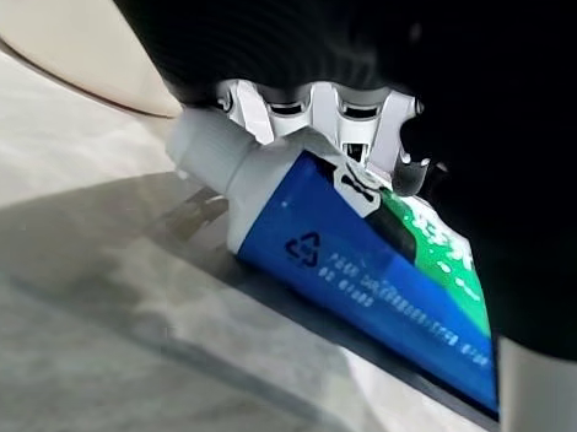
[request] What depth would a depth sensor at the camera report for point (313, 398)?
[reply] About 95 millimetres from the camera.
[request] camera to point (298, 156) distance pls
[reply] Depth: 112 millimetres.
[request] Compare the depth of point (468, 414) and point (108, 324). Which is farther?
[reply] That's point (468, 414).
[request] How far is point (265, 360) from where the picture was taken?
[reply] About 99 millimetres from the camera.
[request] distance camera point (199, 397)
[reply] Close to 81 millimetres.
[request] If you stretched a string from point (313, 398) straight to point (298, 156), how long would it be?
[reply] Somewhere around 67 millimetres.
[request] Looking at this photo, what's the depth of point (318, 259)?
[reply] Depth: 112 millimetres.
